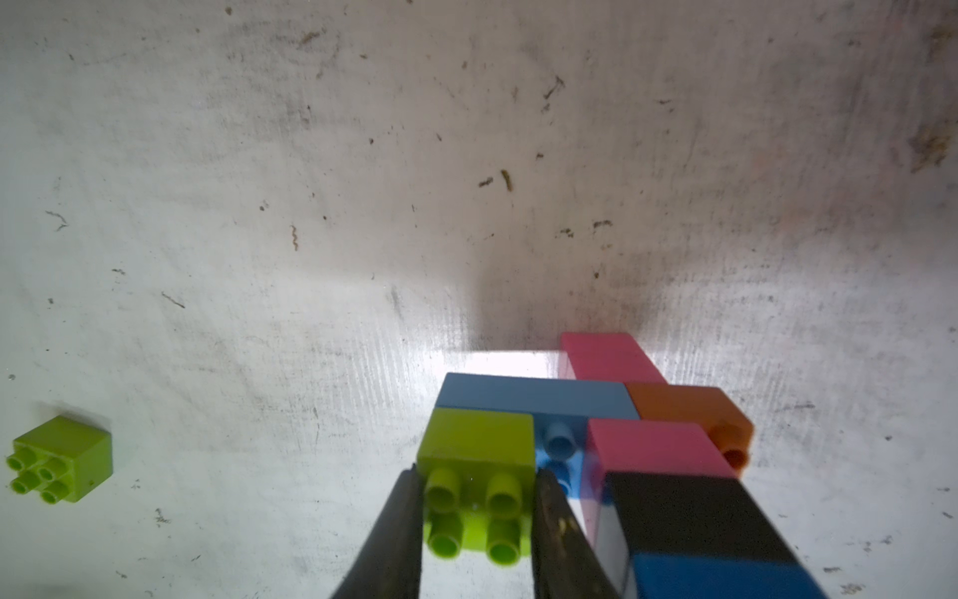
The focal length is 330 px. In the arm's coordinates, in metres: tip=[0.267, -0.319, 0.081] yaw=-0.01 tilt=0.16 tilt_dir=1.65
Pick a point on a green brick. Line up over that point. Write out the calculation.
Green brick: at (477, 445)
Spot straight below the gripper: (477, 487)
Error right in the picture ≈ 0.000 m
Error up in the picture ≈ 0.015 m
Picture right, in the arm's axes = (cos(yaw), sin(yaw)) = (cos(-0.01), sin(-0.01)) = (1.000, -0.010)
Picture up, in the arm's axes = (-sin(yaw), cos(yaw)) = (0.010, 1.000)
Move = error right * picture right + error up * picture up = 0.000 * (1.000, -0.010) + 0.015 * (0.010, 1.000) = (0.000, 0.015) m
Goal = tip + move = (0.267, -0.319) + (0.000, 0.015) = (0.267, -0.304) m
Distance to move = sqrt(0.000^2 + 0.015^2) = 0.015 m
Lined up before moving (within 0.02 m)? 0.015 < 0.02, so yes
